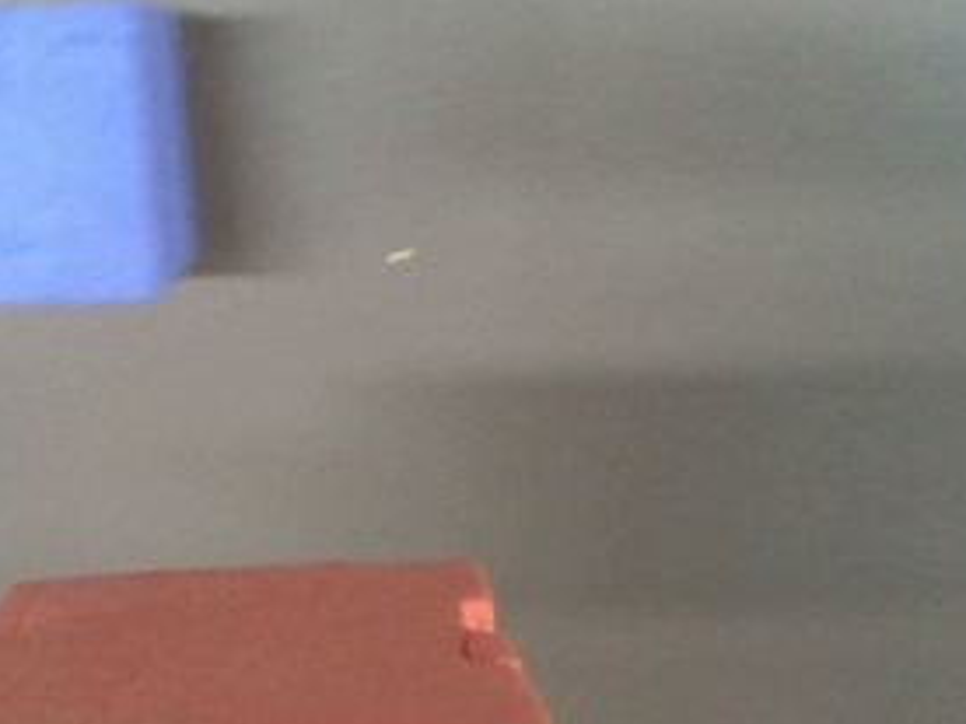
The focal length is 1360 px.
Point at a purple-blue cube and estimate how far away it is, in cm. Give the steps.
Location: (19, 155)
Edge pixels: (4, 4), (19, 301)
Size in the image = √((19 − 4)² + (301 − 4)²) = 297 px
Actual size ≈ 5.8 cm
Distance from the camera = focal length × actual size / size in the image = 1360 × 5.8 / 297 = 26.6 cm
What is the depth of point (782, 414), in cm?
34.2
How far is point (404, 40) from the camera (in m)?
0.32
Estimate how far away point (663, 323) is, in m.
0.34
